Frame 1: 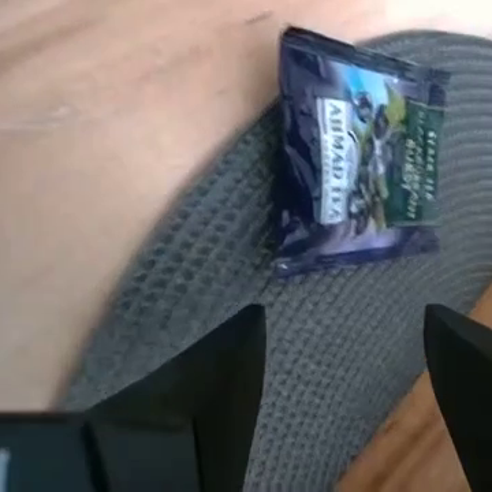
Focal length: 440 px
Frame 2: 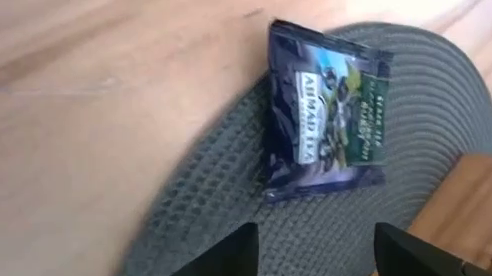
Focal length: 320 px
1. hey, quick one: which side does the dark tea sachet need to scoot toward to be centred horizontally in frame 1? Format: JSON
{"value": "left"}
